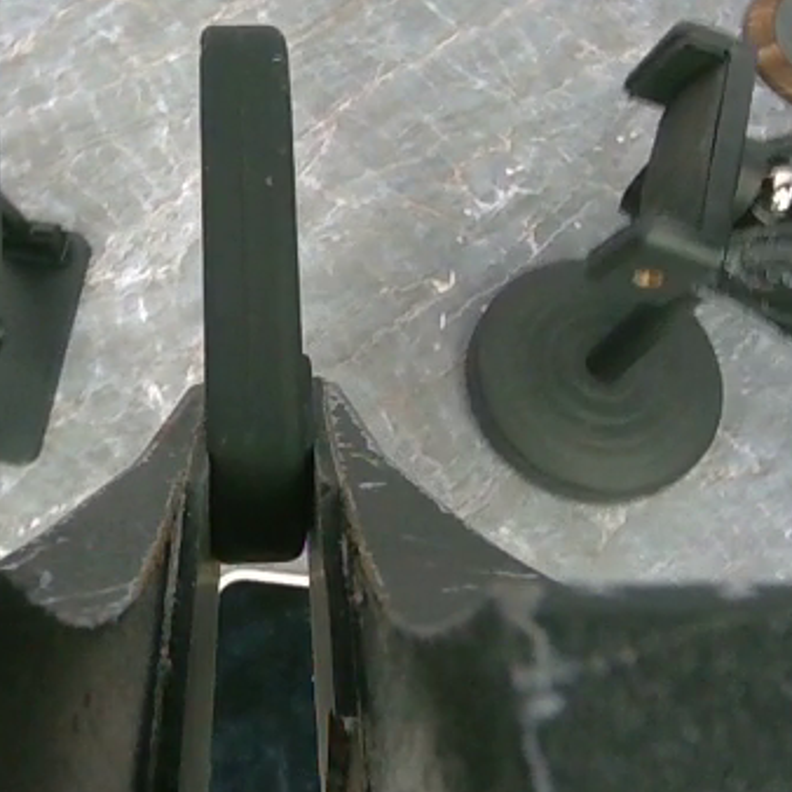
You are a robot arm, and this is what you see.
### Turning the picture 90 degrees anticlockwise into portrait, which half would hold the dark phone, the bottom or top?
bottom

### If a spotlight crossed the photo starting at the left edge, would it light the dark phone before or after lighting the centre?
before

